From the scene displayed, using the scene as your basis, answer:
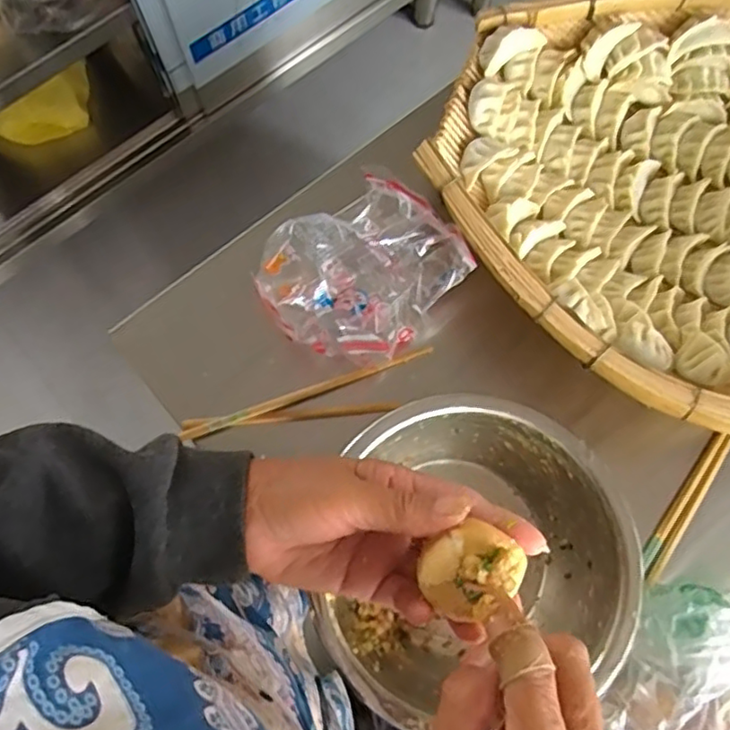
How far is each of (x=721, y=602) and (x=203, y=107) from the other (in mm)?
1224

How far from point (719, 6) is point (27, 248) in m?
1.199

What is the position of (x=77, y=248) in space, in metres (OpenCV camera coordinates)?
(-0.611, -0.247, 1.342)

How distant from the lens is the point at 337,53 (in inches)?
53.86

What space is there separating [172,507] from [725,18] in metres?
0.624

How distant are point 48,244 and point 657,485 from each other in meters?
1.192

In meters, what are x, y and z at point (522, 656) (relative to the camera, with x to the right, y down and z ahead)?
(0.064, 0.119, 0.256)

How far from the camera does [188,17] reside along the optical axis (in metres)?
1.064

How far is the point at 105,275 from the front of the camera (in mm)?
1444

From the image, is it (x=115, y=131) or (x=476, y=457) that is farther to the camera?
(x=115, y=131)

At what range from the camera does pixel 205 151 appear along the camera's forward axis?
4.449 ft

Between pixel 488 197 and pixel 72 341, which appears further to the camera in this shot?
pixel 72 341

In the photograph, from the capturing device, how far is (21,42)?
3.261 feet

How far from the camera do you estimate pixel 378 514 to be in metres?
0.320

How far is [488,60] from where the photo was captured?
0.567m

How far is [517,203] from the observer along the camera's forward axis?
555 mm

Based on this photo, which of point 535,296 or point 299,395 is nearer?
point 535,296

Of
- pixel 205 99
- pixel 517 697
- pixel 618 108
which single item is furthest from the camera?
pixel 205 99

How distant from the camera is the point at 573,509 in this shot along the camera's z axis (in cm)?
50.8

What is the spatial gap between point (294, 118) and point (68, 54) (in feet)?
1.752

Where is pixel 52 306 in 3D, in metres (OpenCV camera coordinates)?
(-0.696, -0.131, 1.405)

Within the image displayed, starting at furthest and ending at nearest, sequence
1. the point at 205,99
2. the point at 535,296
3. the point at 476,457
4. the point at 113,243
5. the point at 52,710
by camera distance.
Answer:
the point at 113,243 → the point at 205,99 → the point at 476,457 → the point at 535,296 → the point at 52,710

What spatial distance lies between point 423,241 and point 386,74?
3.759ft
